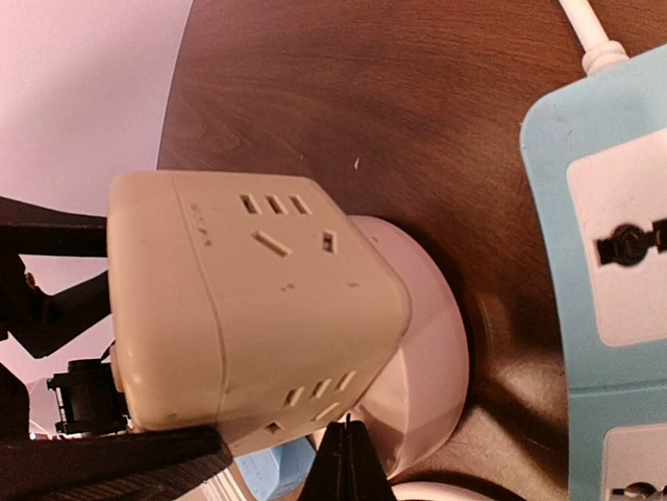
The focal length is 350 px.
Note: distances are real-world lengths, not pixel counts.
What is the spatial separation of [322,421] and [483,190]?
7.9 cm

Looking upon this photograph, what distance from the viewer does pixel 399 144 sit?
0.397 feet

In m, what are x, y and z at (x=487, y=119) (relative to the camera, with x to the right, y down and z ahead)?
(0.045, -0.039, 0.095)

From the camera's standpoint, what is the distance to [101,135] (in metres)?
0.37

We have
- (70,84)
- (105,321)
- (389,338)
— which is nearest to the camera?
(389,338)

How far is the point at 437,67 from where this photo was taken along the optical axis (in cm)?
10.7

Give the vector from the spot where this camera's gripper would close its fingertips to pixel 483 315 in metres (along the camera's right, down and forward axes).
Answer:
(0.042, -0.034, 0.007)

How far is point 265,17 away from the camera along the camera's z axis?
19.6 centimetres

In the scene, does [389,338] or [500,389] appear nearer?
[389,338]

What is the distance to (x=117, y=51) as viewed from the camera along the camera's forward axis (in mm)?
339

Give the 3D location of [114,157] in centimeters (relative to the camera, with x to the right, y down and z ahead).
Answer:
(-29.8, -12.1, 39.4)

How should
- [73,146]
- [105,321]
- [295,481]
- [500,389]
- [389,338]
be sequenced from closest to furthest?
[389,338], [500,389], [295,481], [73,146], [105,321]

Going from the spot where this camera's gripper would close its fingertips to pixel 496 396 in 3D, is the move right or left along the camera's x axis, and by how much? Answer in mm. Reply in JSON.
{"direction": "right", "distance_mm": 47}

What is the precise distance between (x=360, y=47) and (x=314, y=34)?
39 mm

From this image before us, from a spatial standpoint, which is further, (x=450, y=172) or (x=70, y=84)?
(x=70, y=84)

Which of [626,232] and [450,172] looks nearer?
[626,232]

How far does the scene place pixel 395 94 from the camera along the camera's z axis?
0.398ft

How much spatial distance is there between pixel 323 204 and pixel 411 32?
80 millimetres

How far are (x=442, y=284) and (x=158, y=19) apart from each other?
46.8 centimetres

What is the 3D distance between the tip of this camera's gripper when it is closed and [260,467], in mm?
54

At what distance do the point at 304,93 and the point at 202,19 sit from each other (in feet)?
0.82

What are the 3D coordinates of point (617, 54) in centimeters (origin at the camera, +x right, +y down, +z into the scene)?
(6.1, -4.2, 5.2)

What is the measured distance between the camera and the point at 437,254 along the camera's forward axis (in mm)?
111

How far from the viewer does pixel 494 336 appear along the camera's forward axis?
0.10 metres

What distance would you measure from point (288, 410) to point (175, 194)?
50 mm

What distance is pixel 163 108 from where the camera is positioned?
400 mm

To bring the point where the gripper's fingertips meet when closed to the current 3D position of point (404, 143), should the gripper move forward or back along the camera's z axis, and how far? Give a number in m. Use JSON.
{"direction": "forward", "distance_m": 0.028}
